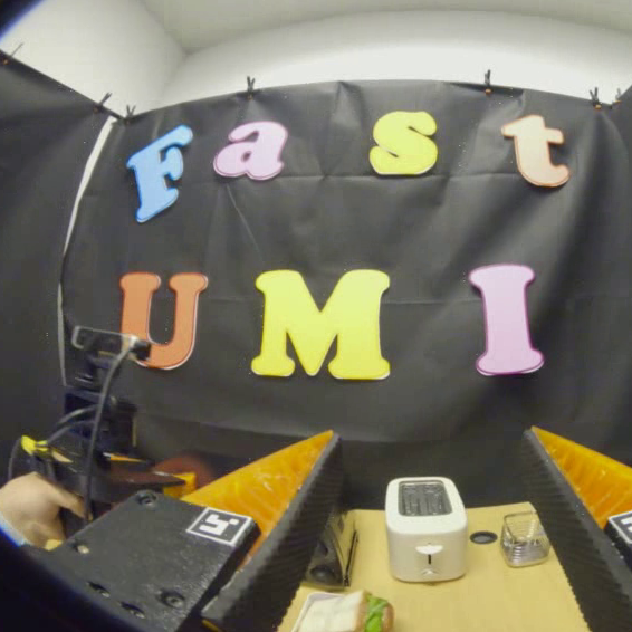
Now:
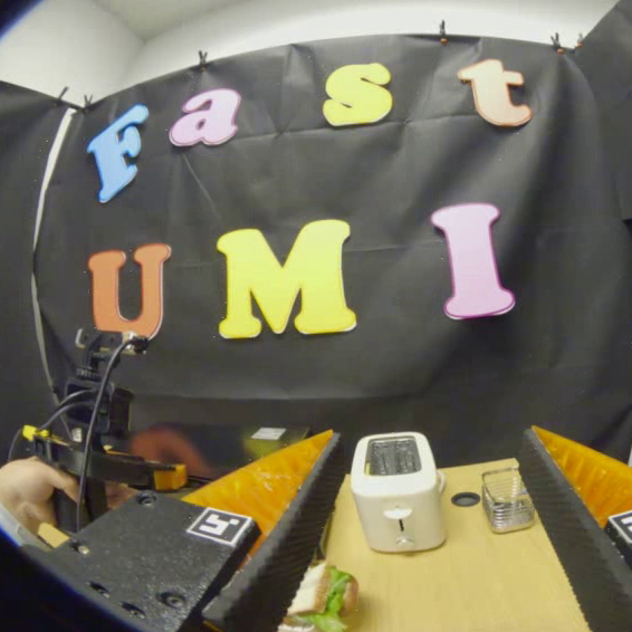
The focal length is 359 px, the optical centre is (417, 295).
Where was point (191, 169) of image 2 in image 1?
[234, 201]
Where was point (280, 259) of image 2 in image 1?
[319, 304]
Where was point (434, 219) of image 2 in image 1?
[472, 278]
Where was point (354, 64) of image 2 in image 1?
[402, 110]
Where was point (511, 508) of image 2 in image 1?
[527, 546]
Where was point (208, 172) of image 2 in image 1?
[251, 207]
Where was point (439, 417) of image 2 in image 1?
[463, 463]
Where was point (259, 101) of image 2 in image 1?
[306, 139]
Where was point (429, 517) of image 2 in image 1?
[455, 552]
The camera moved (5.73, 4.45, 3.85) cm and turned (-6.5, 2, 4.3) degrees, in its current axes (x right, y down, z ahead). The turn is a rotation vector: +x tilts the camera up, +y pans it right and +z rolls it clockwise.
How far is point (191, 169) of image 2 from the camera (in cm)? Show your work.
Match in image 1: (234, 201)
Lens distortion: too large to triangulate
Depth by eye ≈ 79.8 cm
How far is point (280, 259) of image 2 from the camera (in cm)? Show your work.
Match in image 1: (319, 304)
Lens distortion: too large to triangulate
Depth by eye ≈ 81.7 cm
